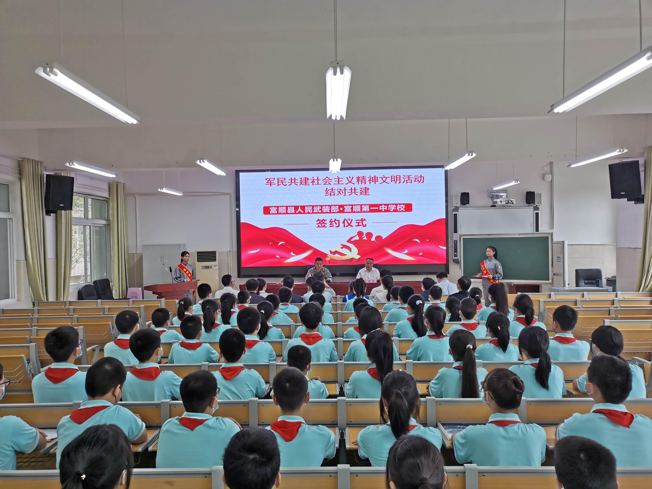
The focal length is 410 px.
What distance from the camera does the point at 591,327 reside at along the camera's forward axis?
4523mm

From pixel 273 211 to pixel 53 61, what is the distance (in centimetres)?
584

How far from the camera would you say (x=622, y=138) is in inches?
321

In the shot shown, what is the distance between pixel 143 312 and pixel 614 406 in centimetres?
522

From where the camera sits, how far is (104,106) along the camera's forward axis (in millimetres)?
3730

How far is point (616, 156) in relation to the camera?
28.5 ft

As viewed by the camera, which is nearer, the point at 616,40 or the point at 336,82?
the point at 336,82

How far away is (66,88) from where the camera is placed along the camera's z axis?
10.8 feet

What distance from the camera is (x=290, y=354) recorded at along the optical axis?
256 centimetres

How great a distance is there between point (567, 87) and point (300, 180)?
6332 mm

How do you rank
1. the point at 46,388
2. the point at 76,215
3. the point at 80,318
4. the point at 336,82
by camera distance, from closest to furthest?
the point at 46,388
the point at 336,82
the point at 80,318
the point at 76,215

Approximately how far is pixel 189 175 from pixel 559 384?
10.0 m

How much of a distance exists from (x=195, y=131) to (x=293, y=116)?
3993mm

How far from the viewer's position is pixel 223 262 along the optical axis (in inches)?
421

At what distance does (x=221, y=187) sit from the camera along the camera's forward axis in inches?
421

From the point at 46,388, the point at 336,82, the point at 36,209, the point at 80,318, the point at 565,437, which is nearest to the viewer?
the point at 565,437

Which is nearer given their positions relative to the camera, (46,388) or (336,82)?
(46,388)

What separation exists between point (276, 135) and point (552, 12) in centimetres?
521

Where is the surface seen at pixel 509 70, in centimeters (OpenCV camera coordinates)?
(229, -216, 511)

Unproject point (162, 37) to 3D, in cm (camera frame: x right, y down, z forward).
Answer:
(-205, -261, 515)

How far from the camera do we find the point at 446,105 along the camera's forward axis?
5.18 m

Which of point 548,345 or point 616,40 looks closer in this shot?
point 548,345

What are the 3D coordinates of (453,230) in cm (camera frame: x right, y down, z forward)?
(320, -36, 1033)
